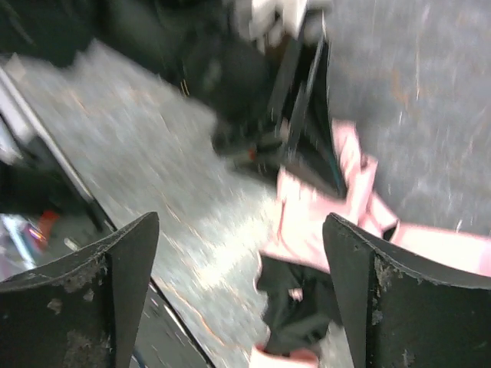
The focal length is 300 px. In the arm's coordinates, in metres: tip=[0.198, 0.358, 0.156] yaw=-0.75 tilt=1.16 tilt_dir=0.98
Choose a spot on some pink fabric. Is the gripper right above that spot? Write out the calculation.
Pink fabric: at (304, 208)
Where the gripper would land: (281, 234)
Offset right in the image ≈ 0.019 m
Offset up in the image ≈ 0.019 m
Image right, in the arm's axes = (cos(yaw), sin(yaw)) = (cos(-0.75), sin(-0.75)) = (0.732, -0.682)
Image up, in the arm's axes = (-sin(yaw), cos(yaw)) = (0.682, 0.732)
Move = offset right · image right + offset up · image up = 0.019 · (0.732, -0.682) + 0.019 · (0.682, 0.732) = (0.027, 0.001) m
Goal = tip + move = (0.198, 0.358) + (0.027, 0.001) = (0.225, 0.359) m
Length of the move = √(0.027² + 0.001²) = 0.027 m
Lined up (within 0.02 m)? 0.027 ≥ 0.02, so no
